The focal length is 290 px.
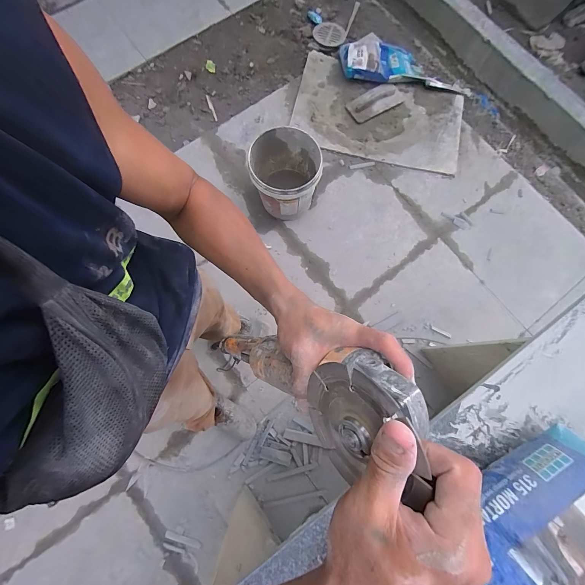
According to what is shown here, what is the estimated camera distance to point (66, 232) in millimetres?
225

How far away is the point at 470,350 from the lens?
100.9 centimetres

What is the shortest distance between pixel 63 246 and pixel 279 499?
4.295ft

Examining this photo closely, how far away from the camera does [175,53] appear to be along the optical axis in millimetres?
1736

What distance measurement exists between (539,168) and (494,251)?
0.54 metres

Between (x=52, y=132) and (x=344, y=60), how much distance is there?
6.164ft

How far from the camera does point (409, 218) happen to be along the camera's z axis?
146.7cm

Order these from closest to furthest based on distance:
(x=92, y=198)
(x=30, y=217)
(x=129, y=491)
(x=30, y=217), (x=92, y=198), (x=129, y=491)

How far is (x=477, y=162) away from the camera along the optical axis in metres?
1.50

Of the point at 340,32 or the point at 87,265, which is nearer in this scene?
the point at 87,265

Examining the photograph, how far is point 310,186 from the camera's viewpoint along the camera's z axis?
118.8cm

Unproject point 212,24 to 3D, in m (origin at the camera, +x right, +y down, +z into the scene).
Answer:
(-0.495, -1.664, 1.828)

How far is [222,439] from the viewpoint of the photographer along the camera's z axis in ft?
4.04

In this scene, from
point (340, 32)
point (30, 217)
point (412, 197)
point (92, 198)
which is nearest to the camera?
point (30, 217)

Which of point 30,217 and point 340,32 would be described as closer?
point 30,217

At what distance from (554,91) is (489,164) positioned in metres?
0.61

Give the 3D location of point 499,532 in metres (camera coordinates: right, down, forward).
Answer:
(0.300, 0.348, 0.427)

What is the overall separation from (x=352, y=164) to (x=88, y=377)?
1.58m

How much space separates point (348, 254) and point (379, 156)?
1.839 ft

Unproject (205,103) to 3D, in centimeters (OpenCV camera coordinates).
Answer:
(-48.9, -106.7, 166.3)

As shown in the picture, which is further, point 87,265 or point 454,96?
point 454,96

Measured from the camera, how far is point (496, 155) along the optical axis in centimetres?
151.9

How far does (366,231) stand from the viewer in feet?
4.83
